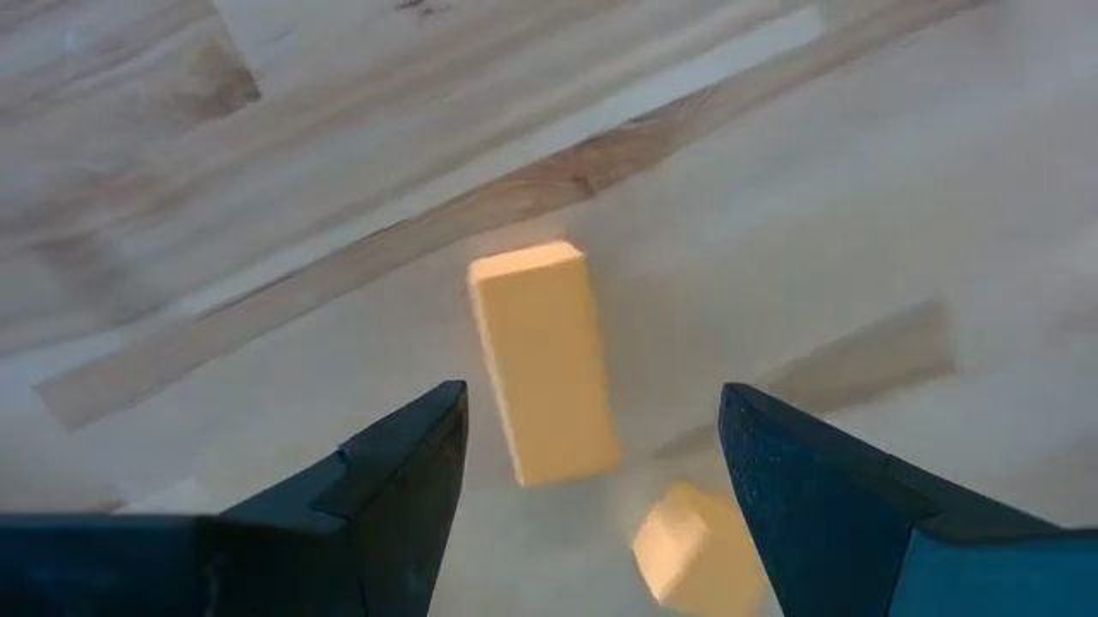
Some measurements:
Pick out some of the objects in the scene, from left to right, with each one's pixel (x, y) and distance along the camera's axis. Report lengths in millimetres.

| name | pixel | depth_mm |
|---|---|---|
| orange rectangular block | [536, 312] | 139 |
| orange rectangular block | [695, 552] | 164 |

